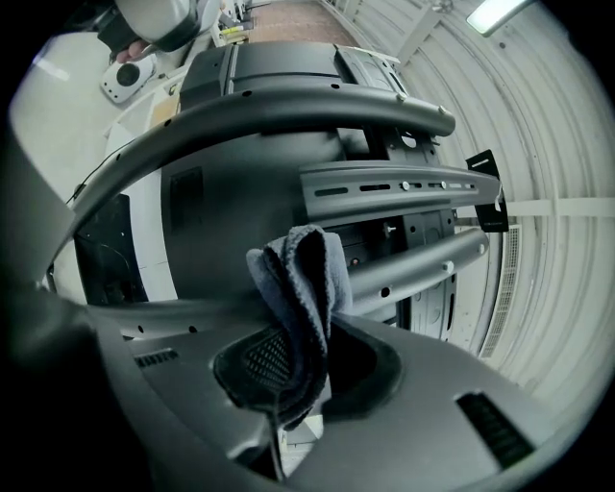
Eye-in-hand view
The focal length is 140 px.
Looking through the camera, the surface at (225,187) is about 18.0 centimetres away.
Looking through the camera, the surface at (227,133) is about 11.8 centimetres away.
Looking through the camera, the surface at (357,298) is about 12.5 centimetres away.
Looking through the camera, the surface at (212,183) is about 17.7 centimetres away.
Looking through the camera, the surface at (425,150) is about 17.7 centimetres away.
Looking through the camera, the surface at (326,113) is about 12.7 centimetres away.
